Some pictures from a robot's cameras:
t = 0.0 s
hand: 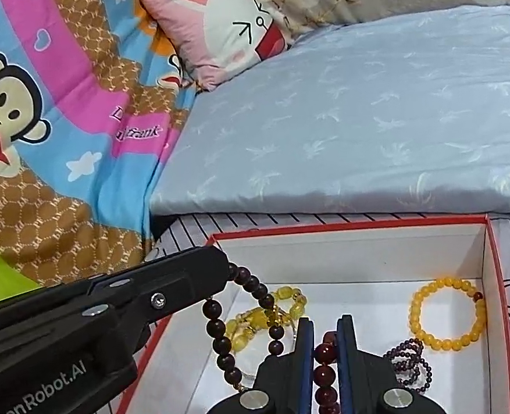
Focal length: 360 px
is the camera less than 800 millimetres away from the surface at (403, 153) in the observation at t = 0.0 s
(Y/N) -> Y
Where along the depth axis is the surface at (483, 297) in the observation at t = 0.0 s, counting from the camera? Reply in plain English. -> 224 millimetres.
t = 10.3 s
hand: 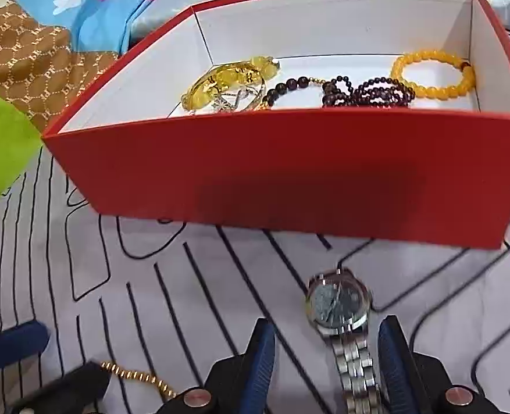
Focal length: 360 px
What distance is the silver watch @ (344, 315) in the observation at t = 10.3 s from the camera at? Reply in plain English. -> Maybe 123 millimetres.
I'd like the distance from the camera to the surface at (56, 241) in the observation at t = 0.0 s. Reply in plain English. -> Roughly 448 millimetres from the viewpoint.
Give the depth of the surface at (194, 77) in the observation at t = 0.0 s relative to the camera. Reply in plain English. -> Roughly 889 millimetres from the viewpoint.
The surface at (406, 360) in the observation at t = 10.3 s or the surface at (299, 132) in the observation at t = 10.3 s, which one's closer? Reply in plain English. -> Closer: the surface at (406, 360) in the observation at t = 10.3 s
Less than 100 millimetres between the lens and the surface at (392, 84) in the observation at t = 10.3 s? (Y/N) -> N
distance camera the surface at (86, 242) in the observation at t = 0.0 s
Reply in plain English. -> 485 millimetres from the camera.
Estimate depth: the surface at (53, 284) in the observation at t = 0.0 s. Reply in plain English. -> The depth is 431 millimetres.
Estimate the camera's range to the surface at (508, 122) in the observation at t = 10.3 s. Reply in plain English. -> Roughly 81 millimetres.
